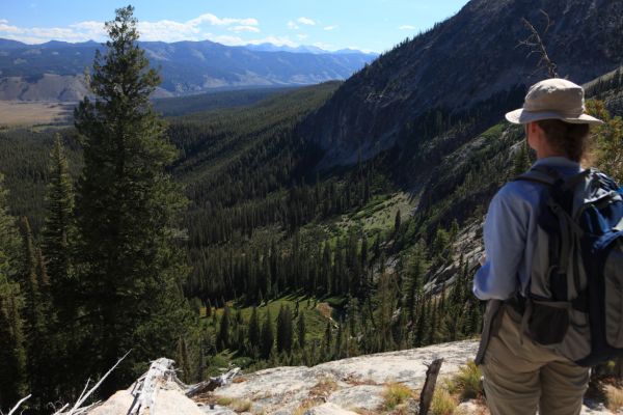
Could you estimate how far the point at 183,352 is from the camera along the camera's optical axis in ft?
111

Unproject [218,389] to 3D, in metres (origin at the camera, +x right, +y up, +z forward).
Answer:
(-2.58, -5.06, 11.91)

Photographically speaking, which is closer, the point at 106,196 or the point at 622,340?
the point at 622,340

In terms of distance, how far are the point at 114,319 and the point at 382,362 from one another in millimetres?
8883

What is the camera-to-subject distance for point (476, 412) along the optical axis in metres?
7.80

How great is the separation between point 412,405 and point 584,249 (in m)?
6.17

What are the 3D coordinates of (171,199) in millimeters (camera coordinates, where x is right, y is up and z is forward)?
(-4703, 262, 14445)

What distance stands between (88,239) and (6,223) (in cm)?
2554

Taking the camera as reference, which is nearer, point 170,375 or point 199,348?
point 170,375

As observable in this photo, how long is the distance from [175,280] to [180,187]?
3.35 m

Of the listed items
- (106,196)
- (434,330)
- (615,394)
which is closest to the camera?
(615,394)

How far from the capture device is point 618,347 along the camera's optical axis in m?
3.68

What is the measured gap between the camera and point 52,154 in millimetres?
29922

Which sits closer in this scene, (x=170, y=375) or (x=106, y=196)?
(x=170, y=375)

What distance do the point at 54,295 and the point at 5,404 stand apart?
20535mm

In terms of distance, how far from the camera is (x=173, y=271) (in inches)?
585

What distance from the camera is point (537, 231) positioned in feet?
12.3

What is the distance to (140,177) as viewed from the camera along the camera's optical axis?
46.4 feet

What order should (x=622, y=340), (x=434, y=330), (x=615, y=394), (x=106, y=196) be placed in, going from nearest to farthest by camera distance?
(x=622, y=340)
(x=615, y=394)
(x=106, y=196)
(x=434, y=330)

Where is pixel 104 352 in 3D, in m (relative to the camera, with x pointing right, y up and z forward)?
(-6.97, -4.88, 14.44)

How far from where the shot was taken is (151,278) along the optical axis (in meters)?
14.2

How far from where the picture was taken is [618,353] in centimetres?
372

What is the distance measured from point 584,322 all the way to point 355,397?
6828 millimetres
